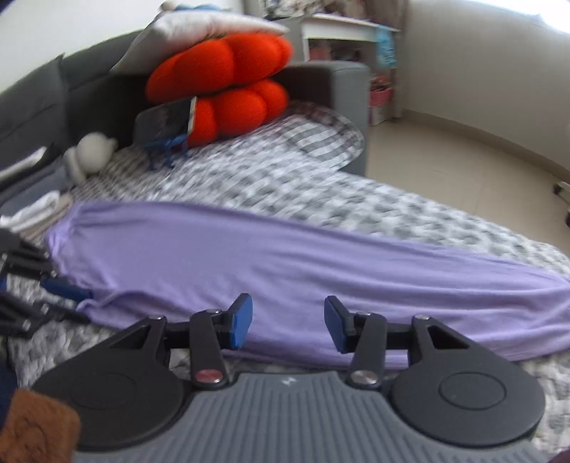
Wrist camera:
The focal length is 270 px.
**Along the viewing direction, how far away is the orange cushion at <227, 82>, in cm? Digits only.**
49.4

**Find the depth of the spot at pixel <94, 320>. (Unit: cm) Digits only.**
19.2

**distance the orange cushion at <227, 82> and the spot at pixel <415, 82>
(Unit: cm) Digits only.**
169.4

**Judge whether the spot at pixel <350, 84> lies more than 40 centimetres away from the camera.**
Yes

